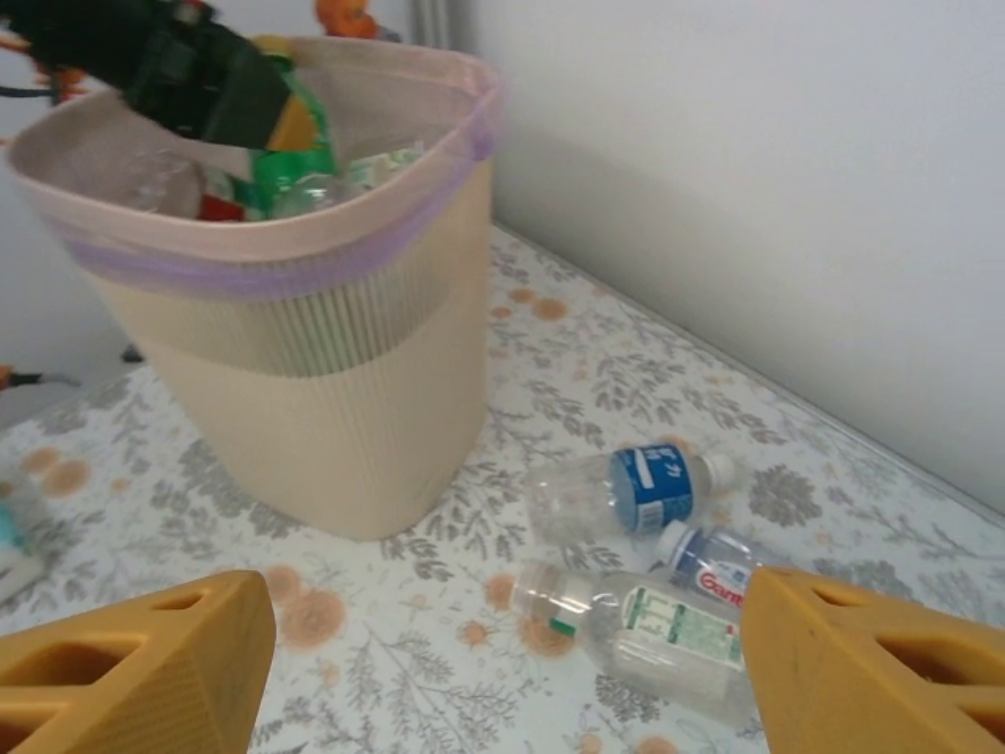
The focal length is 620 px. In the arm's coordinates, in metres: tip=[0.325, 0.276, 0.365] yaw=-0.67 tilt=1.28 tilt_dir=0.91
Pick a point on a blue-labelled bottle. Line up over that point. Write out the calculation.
Blue-labelled bottle: at (630, 490)
Going straight down, the gripper lands: below the image
Error right in the image ≈ 0.086 m
Error up in the image ≈ 0.233 m
Image right, in the arm's axes = (cos(yaw), sin(yaw)) = (cos(-0.67), sin(-0.67)) = (0.784, -0.621)
Image up, in the arm's axes = (-sin(yaw), cos(yaw)) = (0.621, 0.784)
Move = error right * image right + error up * image up = 0.086 * (0.784, -0.621) + 0.233 * (0.621, 0.784) = (0.212, 0.129) m
New position = tip + move = (0.325, 0.276) + (0.212, 0.129) = (0.537, 0.405) m
Distance to move = sqrt(0.212^2 + 0.129^2) = 0.248 m
Already lined up (within 0.02 m)? 0.248 >= 0.02, so no
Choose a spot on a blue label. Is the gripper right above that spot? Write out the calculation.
Blue label: at (654, 467)
Going straight down, the gripper lands: below the image
Error right in the image ≈ 0.105 m
Error up in the image ≈ 0.246 m
Image right, in the arm's axes = (cos(yaw), sin(yaw)) = (cos(-0.67), sin(-0.67)) = (0.784, -0.621)
Image up, in the arm's axes = (-sin(yaw), cos(yaw)) = (0.621, 0.784)
Move = error right * image right + error up * image up = 0.105 * (0.784, -0.621) + 0.246 * (0.621, 0.784) = (0.235, 0.128) m
New position = tip + move = (0.325, 0.276) + (0.235, 0.128) = (0.560, 0.404) m
Distance to move = sqrt(0.235^2 + 0.128^2) = 0.268 m
Lined up (within 0.02 m)? 0.268 >= 0.02, so no
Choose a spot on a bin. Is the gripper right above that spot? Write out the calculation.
Bin: at (316, 338)
Going straight down, the gripper lands: below the image
Error right in the image ≈ -0.104 m
Error up in the image ≈ 0.212 m
Image right, in the arm's axes = (cos(yaw), sin(yaw)) = (cos(-0.67), sin(-0.67)) = (0.784, -0.621)
Image up, in the arm's axes = (-sin(yaw), cos(yaw)) = (0.621, 0.784)
Move = error right * image right + error up * image up = -0.104 * (0.784, -0.621) + 0.212 * (0.621, 0.784) = (0.050, 0.231) m
New position = tip + move = (0.325, 0.276) + (0.050, 0.231) = (0.375, 0.507) m
Distance to move = sqrt(0.050^2 + 0.231^2) = 0.236 m
Lined up (within 0.02 m)? 0.236 >= 0.02, so no
